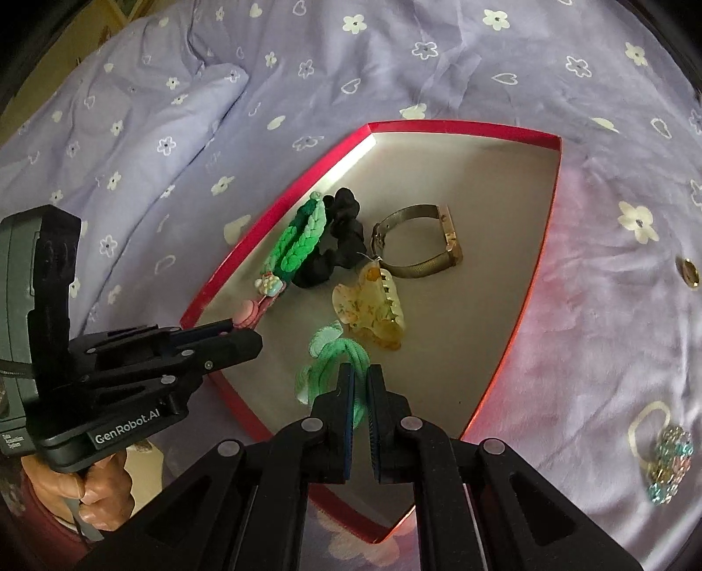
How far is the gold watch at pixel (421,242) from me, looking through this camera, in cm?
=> 17.0 centimeters.
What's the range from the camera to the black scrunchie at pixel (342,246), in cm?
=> 17.0 centimeters.
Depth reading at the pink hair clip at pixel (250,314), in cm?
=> 15.8 centimeters.
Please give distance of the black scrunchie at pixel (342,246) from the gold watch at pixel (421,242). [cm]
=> 5.1 centimeters.
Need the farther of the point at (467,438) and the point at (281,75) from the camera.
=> The point at (281,75).
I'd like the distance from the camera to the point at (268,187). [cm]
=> 27.9 centimeters.
